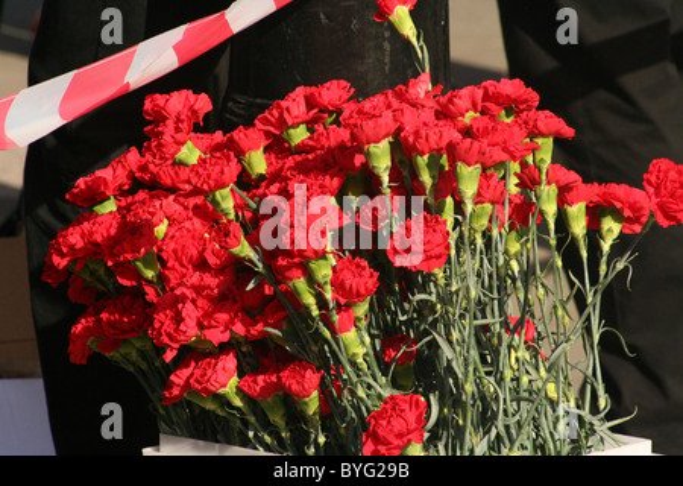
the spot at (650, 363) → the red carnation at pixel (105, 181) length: 2 ft
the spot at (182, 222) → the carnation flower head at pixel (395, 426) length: 1 ft
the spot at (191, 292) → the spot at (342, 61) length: 1 ft
